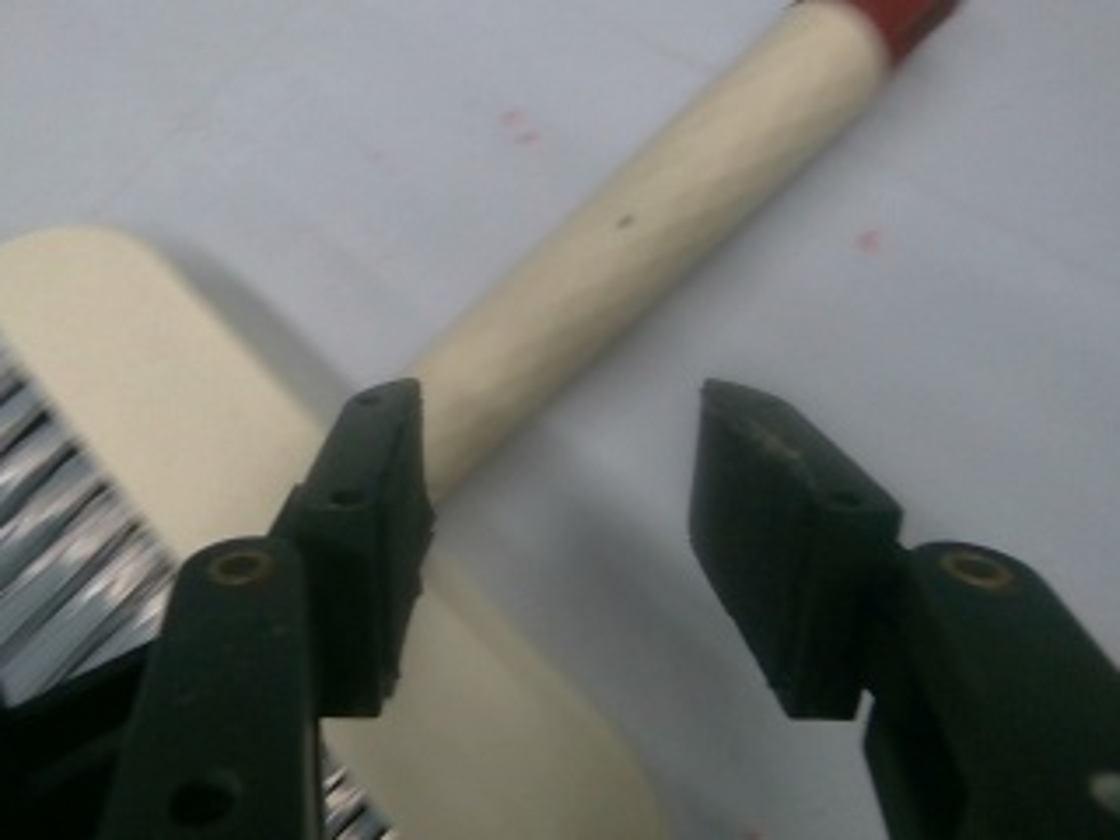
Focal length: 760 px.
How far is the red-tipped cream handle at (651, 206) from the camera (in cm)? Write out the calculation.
True size ≈ 2.2 cm
Opposite edges: (620, 173), (699, 257)
Size in the image = √((699 - 620)² + (257 - 173)²) = 115 px
Distance = focal length × true size / size in the image = 760 × 2.2 / 115 = 14.5 cm
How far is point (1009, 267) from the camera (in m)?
0.144
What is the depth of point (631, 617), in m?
0.131
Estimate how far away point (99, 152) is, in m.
0.169
